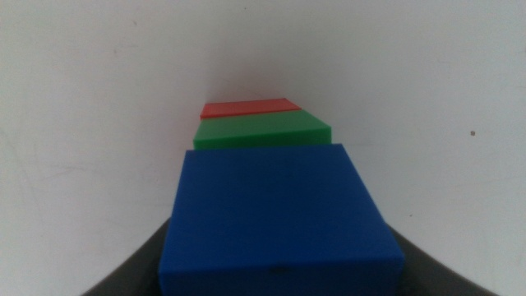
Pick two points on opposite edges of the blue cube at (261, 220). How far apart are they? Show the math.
Physical span ≈ 6.0 cm
Endpoints: (170, 220), (382, 220)
Apparent span = 382 - 170 = 212 px
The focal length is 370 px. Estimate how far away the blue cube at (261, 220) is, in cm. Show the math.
Distance = focal length · physical span / apparent span = 370 · 6.0 / 212 = 10.5 cm
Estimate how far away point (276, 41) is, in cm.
22.5
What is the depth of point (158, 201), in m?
0.234
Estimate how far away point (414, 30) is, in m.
0.238
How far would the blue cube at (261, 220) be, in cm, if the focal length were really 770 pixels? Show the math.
Distance = focal length · physical span / apparent span = 770 · 6.0 / 212 = 21.8 cm
